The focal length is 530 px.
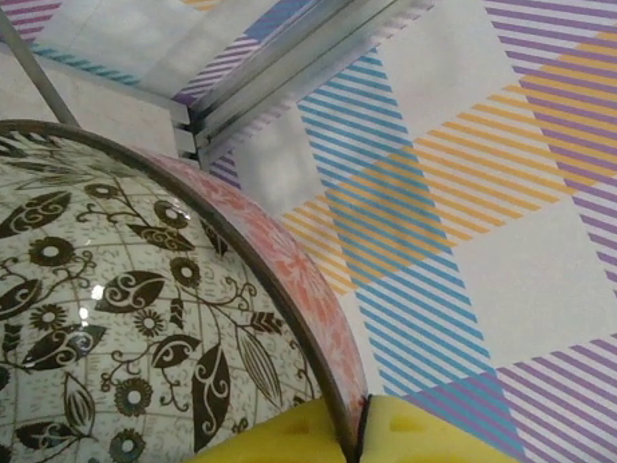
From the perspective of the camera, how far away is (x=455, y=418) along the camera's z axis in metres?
0.355

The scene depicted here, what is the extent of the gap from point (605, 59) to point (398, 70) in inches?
5.88

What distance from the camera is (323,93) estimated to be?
17.84 inches

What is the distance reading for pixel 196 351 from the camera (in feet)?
0.473

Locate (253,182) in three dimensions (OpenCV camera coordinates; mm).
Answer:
(-50, -45, 495)

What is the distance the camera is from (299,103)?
46.9cm

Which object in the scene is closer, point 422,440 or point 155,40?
point 422,440

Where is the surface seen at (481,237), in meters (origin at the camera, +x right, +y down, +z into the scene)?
(0.119, 0.004, 0.356)

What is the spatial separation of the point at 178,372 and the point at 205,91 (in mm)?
388

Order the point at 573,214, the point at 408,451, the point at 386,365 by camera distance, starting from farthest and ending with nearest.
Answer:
1. the point at 386,365
2. the point at 573,214
3. the point at 408,451

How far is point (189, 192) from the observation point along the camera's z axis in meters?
0.083

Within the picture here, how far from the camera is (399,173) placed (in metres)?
0.400

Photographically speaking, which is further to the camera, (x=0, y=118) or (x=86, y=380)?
(x=0, y=118)

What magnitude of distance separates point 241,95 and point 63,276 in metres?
0.365

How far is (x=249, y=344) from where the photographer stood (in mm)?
137

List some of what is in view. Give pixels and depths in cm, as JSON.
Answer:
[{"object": "floral bowl", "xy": [68, 349], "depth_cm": 14.4}]

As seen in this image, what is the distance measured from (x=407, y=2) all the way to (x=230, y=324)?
343 millimetres

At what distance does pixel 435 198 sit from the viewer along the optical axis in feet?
1.245
